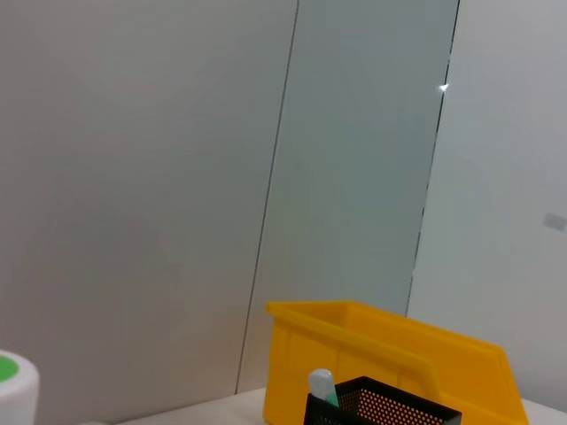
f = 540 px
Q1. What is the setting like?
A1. Objects sit on a pale surface in front of plain grey and white panels.

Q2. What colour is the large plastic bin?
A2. Yellow-orange

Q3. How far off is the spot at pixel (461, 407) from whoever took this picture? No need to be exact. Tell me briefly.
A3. Estimated at 52 cm.

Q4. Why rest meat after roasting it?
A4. Resting lets the juices settle so the meat stays moist when it's cut.

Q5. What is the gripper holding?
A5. The gripper doesn't appear to be holding anything in view.

